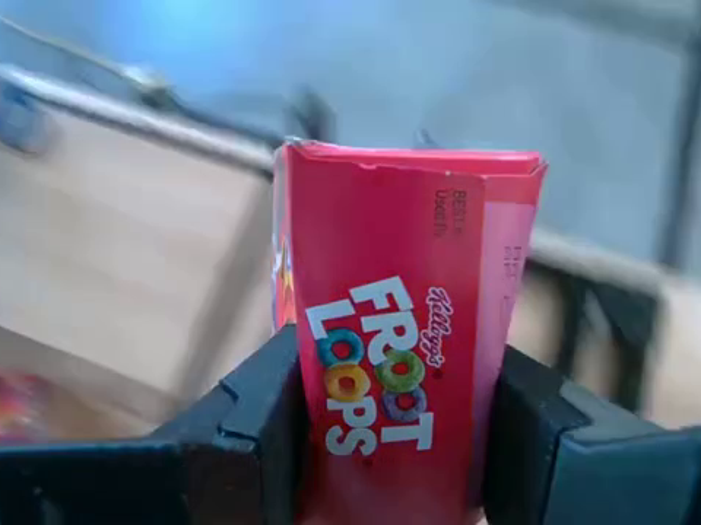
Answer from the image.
depth of the point at (538, 75) ... 155.6 cm
measured depth of the point at (354, 131) ... 149.6 cm
the point at (609, 165) vs the point at (211, 218) nearer ... The point at (211, 218)
camera depth of the point at (142, 155) ... 43.8 cm
